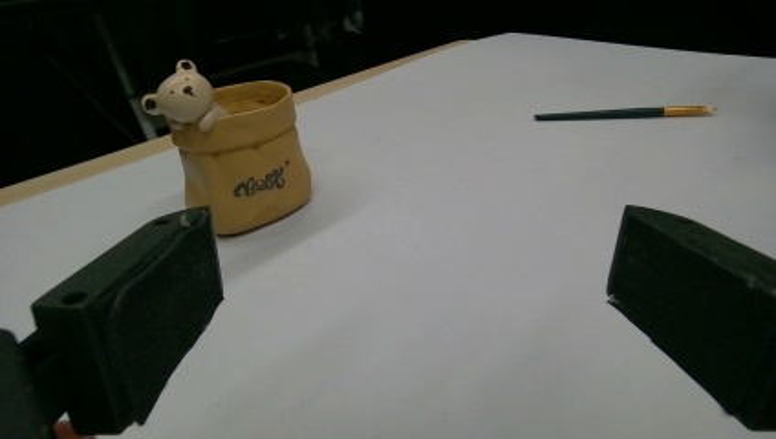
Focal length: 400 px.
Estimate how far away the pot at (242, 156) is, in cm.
23.7
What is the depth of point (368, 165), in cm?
32.3
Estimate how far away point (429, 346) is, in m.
0.180
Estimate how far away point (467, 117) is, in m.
0.387
